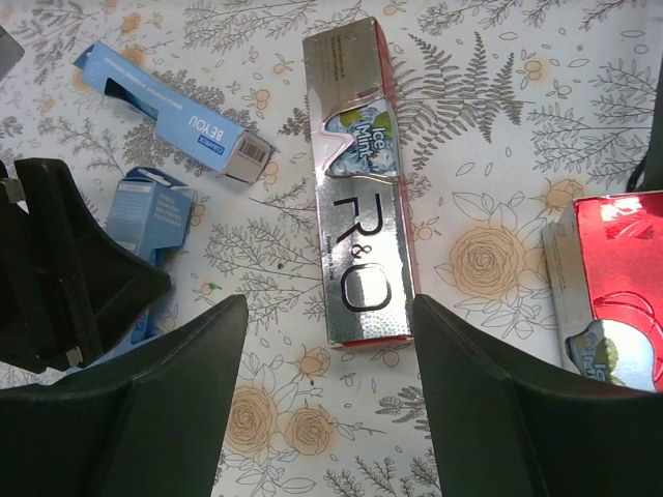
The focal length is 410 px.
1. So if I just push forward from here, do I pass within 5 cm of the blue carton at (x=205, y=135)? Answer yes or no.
No.
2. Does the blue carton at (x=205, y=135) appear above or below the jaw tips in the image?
Above.
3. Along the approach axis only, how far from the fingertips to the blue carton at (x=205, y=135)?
140 mm.
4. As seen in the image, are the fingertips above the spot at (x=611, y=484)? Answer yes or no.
Yes.
